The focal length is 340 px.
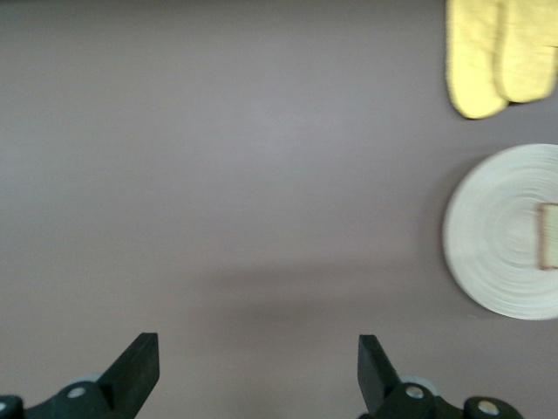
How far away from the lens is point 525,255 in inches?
23.23

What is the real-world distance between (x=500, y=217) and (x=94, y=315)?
0.761 meters

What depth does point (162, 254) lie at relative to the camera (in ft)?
2.042

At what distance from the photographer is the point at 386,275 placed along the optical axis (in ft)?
2.010

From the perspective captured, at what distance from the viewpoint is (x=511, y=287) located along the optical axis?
0.592 m

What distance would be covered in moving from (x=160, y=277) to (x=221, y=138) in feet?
0.914

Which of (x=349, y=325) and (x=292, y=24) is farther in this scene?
(x=349, y=325)

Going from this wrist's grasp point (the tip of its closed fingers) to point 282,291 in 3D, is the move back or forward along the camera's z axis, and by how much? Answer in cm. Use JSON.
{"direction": "forward", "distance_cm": 45.7}

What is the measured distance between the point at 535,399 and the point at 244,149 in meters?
0.708

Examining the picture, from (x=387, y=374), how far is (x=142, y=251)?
58.6 centimetres

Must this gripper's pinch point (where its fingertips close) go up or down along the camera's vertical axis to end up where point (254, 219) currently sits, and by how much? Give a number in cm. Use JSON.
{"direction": "up", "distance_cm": 5.1}

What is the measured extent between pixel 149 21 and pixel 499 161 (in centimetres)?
64.9

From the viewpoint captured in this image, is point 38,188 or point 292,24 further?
point 38,188

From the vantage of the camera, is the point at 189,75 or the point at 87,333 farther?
the point at 87,333

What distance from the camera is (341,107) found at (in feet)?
1.926

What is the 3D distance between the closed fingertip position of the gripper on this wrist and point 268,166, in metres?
0.460

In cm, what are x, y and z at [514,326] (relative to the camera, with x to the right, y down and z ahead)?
(42.9, 20.7, 61.5)

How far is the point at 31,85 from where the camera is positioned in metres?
0.599

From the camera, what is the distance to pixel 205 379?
25.32 inches

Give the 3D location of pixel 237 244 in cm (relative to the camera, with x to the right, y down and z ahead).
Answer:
(-8.0, 5.7, 61.6)

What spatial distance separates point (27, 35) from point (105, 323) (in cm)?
53.6

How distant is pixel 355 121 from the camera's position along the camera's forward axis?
58.9 centimetres

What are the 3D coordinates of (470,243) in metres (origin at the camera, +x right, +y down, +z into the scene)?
(0.329, 0.054, 0.586)

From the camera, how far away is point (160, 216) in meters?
0.616

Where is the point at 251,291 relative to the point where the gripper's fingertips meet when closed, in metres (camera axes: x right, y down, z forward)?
(-0.045, 0.083, 0.459)
